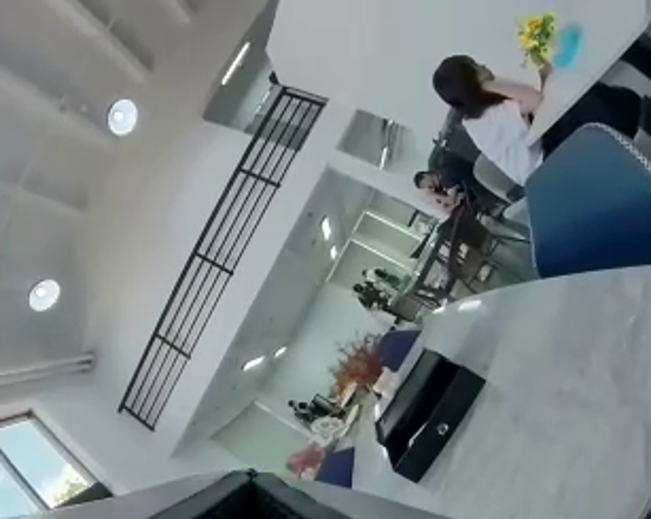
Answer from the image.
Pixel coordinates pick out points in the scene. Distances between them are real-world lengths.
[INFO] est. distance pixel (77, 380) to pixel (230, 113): 5.11 metres
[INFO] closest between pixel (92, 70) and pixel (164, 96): Pixel (92, 70)
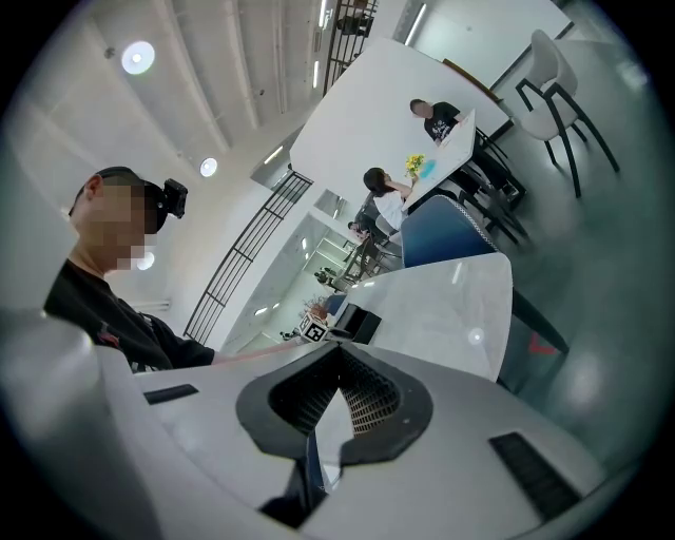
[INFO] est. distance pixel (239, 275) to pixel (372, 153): 4.18 metres
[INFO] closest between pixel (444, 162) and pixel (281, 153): Pixel (444, 162)
